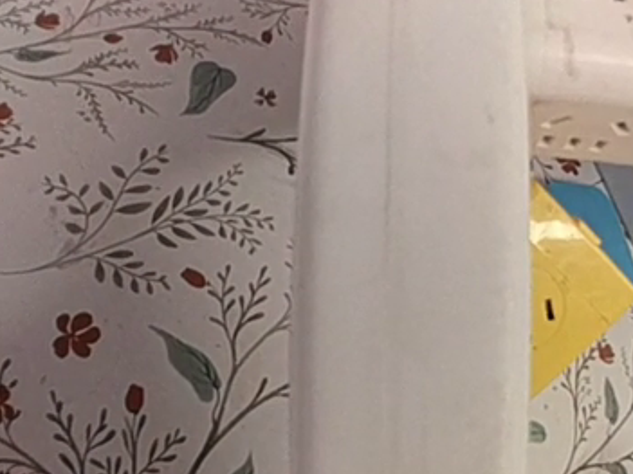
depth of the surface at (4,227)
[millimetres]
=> ~201 millimetres.
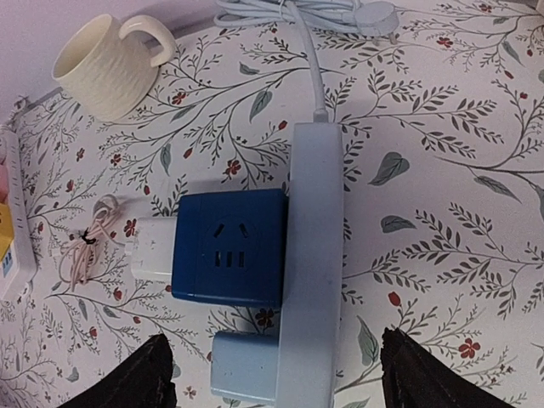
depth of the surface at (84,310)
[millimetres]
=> ~227 millimetres.
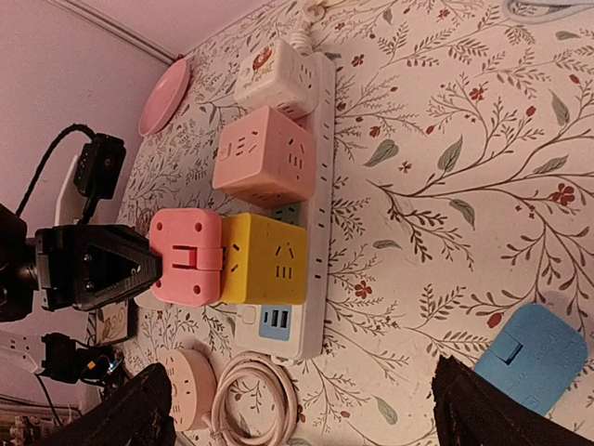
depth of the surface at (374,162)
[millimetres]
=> ~262 millimetres.
